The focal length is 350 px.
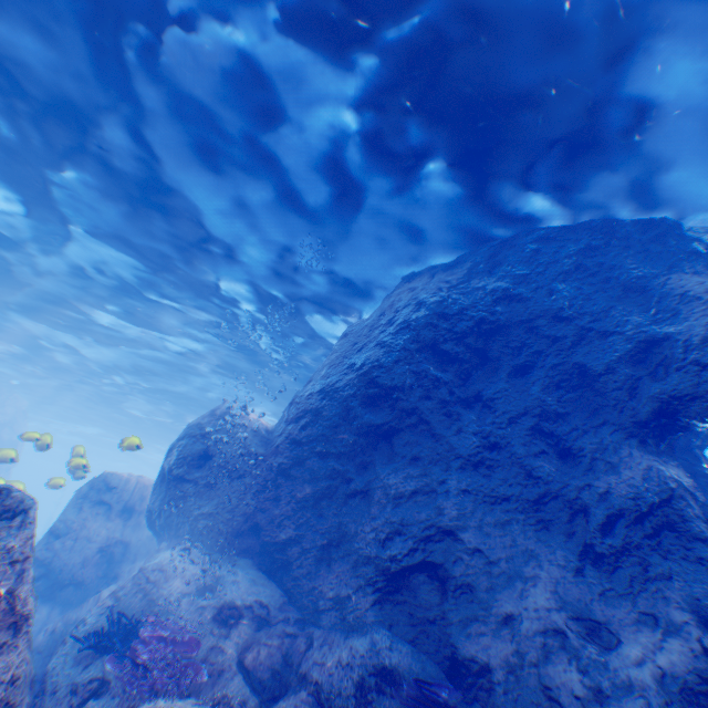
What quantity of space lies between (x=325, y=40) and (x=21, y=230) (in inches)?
484

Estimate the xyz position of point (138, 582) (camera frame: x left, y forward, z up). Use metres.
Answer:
(4.21, 6.93, -4.47)

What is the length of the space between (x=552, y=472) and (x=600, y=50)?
717cm

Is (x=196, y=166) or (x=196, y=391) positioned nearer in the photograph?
(x=196, y=166)

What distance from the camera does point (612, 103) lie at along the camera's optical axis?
20.4 ft

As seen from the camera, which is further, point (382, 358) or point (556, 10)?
point (382, 358)

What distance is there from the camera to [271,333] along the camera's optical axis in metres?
14.9

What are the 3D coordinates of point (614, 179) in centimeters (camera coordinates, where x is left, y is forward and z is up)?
(-536, 729, 359)

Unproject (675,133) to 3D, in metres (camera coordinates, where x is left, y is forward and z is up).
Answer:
(-5.83, 6.42, 4.00)

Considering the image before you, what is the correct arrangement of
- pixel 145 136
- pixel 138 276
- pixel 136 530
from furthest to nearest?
1. pixel 138 276
2. pixel 136 530
3. pixel 145 136

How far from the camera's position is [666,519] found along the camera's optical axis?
5.50 m

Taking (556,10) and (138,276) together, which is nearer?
(556,10)

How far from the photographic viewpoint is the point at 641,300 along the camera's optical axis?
727cm

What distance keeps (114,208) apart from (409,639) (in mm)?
12797

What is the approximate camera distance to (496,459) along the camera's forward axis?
715 centimetres

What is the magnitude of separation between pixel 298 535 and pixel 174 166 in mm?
9262

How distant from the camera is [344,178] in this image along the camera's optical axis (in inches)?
327

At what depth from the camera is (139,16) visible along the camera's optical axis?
20.7ft

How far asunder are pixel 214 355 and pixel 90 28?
12833 millimetres

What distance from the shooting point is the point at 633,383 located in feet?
21.6

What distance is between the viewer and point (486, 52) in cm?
592

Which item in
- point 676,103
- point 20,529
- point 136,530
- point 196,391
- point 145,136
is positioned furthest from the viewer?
point 196,391

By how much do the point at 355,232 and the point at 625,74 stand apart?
235 inches
